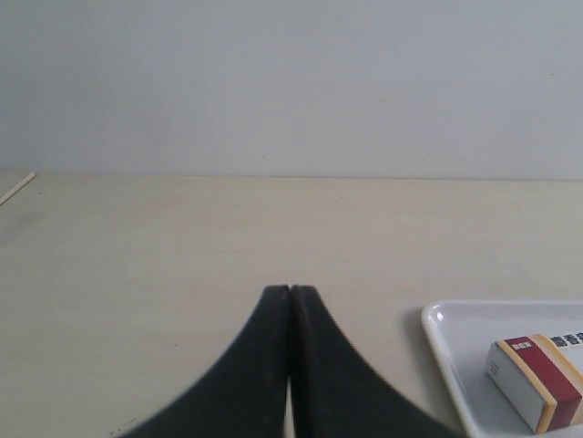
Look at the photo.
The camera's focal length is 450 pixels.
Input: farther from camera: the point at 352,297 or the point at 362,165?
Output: point at 362,165
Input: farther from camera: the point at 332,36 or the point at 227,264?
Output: point at 332,36
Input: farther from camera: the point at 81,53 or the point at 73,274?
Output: point at 81,53
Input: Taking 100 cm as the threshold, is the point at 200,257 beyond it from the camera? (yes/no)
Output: No
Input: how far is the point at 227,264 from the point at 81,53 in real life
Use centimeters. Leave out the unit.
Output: 35.4
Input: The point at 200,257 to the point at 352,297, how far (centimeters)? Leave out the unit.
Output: 17.4
